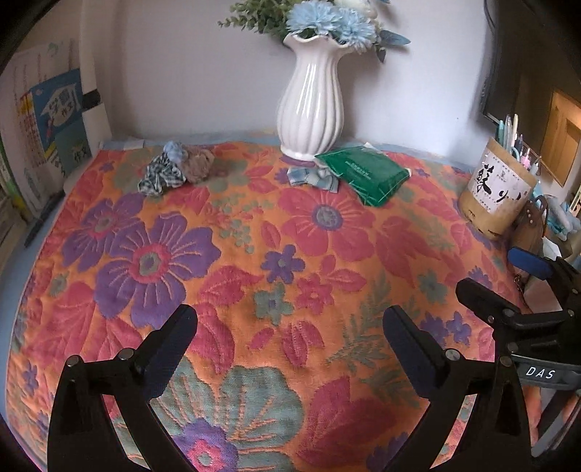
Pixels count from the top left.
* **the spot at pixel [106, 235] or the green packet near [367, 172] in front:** the spot at pixel [106, 235]
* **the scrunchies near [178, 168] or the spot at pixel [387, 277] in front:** the spot at pixel [387, 277]
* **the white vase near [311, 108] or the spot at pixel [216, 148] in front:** the white vase near [311, 108]
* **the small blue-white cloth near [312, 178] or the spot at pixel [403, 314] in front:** the spot at pixel [403, 314]
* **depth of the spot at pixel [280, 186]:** 23.4 cm
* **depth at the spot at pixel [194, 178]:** 21.4 cm
